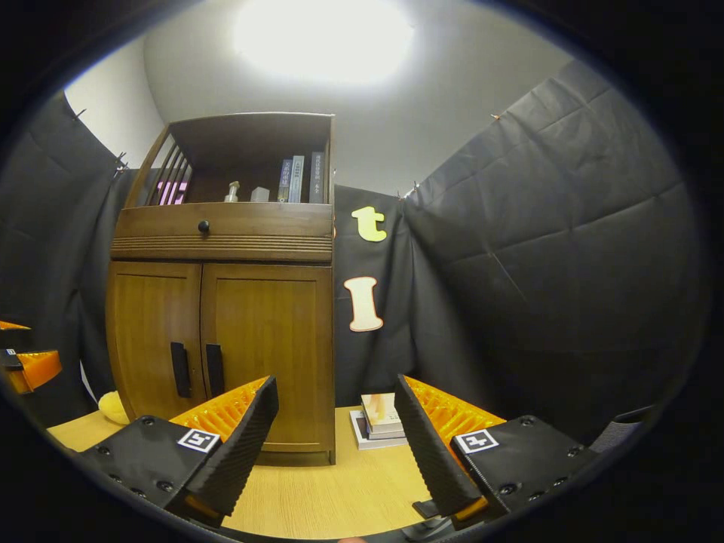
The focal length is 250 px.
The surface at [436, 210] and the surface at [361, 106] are 47.9 inches apart.
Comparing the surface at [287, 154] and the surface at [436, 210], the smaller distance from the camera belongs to the surface at [287, 154].
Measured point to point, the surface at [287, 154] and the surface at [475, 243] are 32.2 inches apart.
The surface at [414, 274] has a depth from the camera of 51.2 inches.
